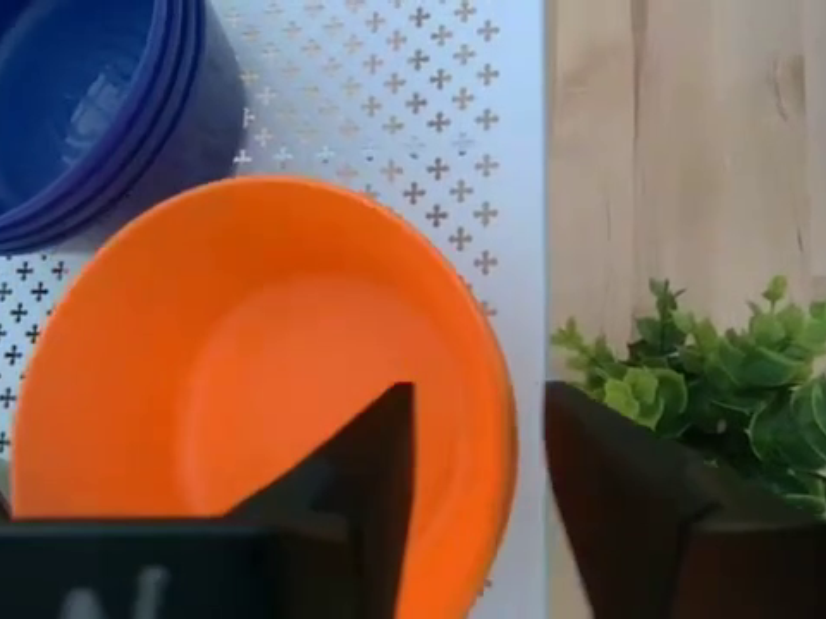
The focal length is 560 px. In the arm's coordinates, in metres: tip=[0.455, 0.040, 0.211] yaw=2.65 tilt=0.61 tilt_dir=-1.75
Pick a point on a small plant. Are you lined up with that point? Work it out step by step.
Small plant: at (728, 392)
Spot straight below the gripper: (486, 412)
Error right in the image ≈ 0.066 m
Error up in the image ≈ 0.009 m
Image right, in the arm's axes = (cos(yaw), sin(yaw)) = (cos(2.65), sin(2.65)) = (-0.882, 0.472)
Image up, in the arm's axes = (-sin(yaw), cos(yaw)) = (-0.472, -0.882)
Move = error right × image right + error up × image up = 0.066 × (-0.882, 0.472) + 0.009 × (-0.472, -0.882) = (-0.062, 0.023) m
Target = tip + move = (0.455, 0.040) + (-0.062, 0.023) = (0.393, 0.063) m
Distance to move = √((-0.062)² + 0.023²) = 0.066 m
Lined up (within 0.02 m)? 0.066 ≥ 0.02, so no
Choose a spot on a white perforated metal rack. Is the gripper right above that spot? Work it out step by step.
White perforated metal rack: at (396, 83)
Spot straight below the gripper: (486, 412)
Error right in the image ≈ -0.034 m
Error up in the image ≈ 0.114 m
Image right, in the arm's axes = (cos(yaw), sin(yaw)) = (cos(2.65), sin(2.65)) = (-0.882, 0.472)
Image up, in the arm's axes = (-sin(yaw), cos(yaw)) = (-0.472, -0.882)
Move = error right × image right + error up × image up = -0.034 × (-0.882, 0.472) + 0.114 × (-0.472, -0.882) = (-0.024, -0.117) m
Target = tip + move = (0.455, 0.040) + (-0.024, -0.117) = (0.431, -0.077) m
Distance to move = √((-0.024)² + (-0.117)²) = 0.119 m
Lined up (within 0.02 m)? 0.119 ≥ 0.02, so no
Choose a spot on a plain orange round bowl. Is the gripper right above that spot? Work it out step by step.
Plain orange round bowl: at (269, 301)
Spot straight below the gripper: (486, 412)
Error right in the image ≈ -0.069 m
Error up in the image ≈ 0.036 m
Image right, in the arm's axes = (cos(yaw), sin(yaw)) = (cos(2.65), sin(2.65)) = (-0.882, 0.472)
Image up, in the arm's axes = (-sin(yaw), cos(yaw)) = (-0.472, -0.882)
Move = error right × image right + error up × image up = -0.069 × (-0.882, 0.472) + 0.036 × (-0.472, -0.882) = (0.044, -0.064) m
Target = tip + move = (0.455, 0.040) + (0.044, -0.064) = (0.499, -0.024) m
Distance to move = √(0.044² + (-0.064)²) = 0.078 m
Lined up (within 0.02 m)? 0.078 ≥ 0.02, so no
